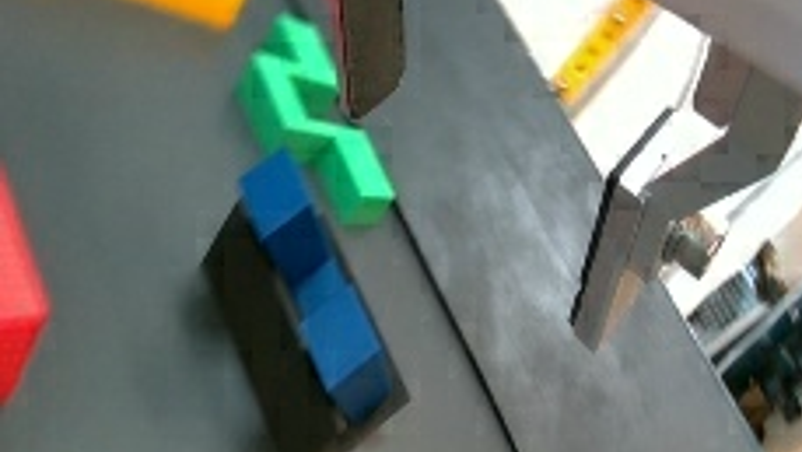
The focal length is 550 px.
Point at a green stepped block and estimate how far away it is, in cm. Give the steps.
Pixel: (358, 190)
Opposite edges: (326, 193), (380, 166)
Span in the image = sqrt((380 - 326)^2 + (193 - 166)^2) = 60 px
Physical span: about 5.1 cm
Depth = focal length * physical span / span in the image = 550 * 5.1 / 60 = 46.8 cm
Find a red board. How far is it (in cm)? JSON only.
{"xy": [22, 296], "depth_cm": 20.1}
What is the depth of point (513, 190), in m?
0.556
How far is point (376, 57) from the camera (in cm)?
15.4
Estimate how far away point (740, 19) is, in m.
0.068
